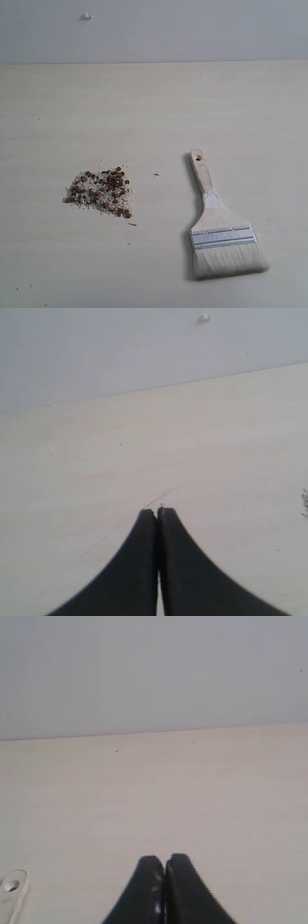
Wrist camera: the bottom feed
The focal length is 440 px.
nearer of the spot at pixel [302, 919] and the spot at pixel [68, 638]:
spot at pixel [302, 919]
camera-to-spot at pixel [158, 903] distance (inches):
4
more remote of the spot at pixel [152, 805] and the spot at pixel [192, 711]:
spot at pixel [192, 711]
